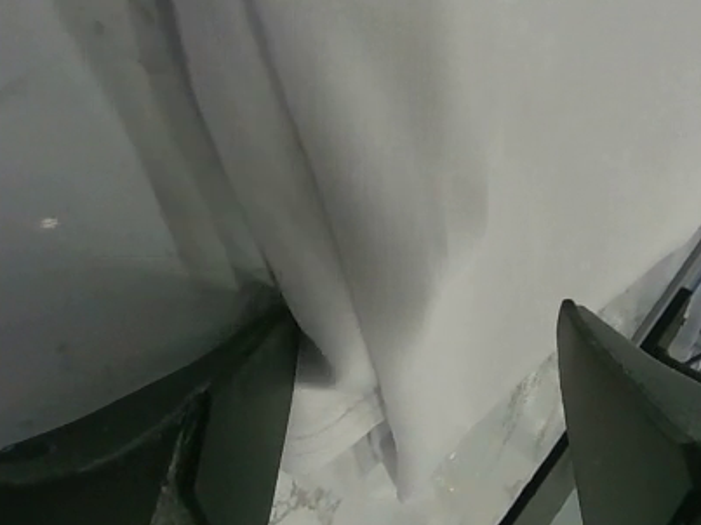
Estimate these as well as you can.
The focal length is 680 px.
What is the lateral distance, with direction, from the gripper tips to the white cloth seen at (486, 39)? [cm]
1.3 cm to the right
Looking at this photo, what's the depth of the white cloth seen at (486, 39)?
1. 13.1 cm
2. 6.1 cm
1. 13.1 cm
